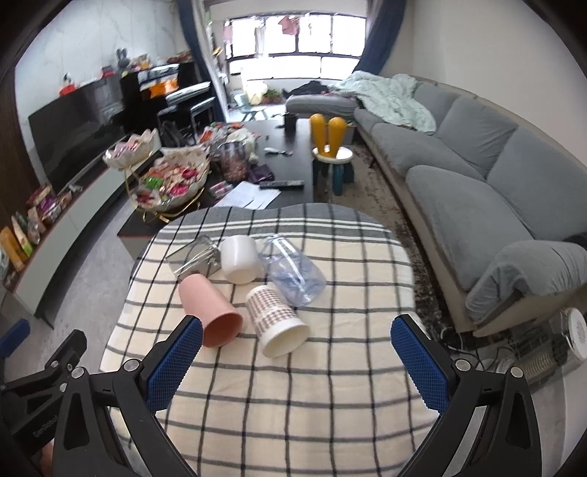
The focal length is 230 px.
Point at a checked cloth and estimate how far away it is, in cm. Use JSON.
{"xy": [337, 406], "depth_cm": 25.9}
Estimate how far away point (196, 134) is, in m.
2.301
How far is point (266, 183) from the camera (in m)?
0.772
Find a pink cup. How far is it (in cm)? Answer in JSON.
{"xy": [202, 300], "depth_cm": 30.1}
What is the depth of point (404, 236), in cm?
119.2
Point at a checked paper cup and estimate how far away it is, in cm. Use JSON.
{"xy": [282, 332], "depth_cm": 27.1}
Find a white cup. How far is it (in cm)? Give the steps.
Position in the image: (239, 259)
Edge pixels: (233, 236), (246, 283)
Span in the image = √((246 − 233)² + (283 − 236)²) = 49 px
True span ≈ 8.5 cm
Depth = focal length × true span / span in the image = 230 × 8.5 / 49 = 39.9 cm
